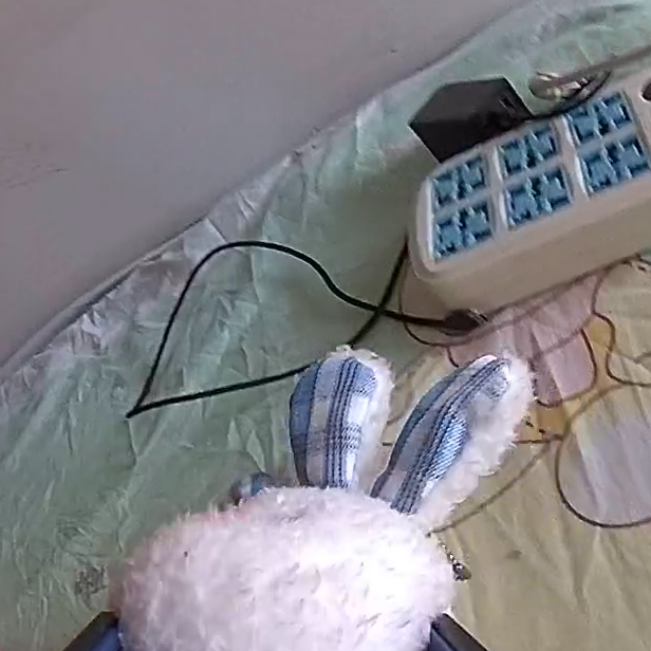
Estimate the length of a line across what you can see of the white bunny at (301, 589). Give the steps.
True size: about 5.1 cm
Endpoints: (135, 553), (435, 618)
Apparent size = sqrt((435 - 135)^2 + (618 - 553)^2) = 307 px
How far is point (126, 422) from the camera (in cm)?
54.9
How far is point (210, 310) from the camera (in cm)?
54.6
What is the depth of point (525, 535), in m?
0.294
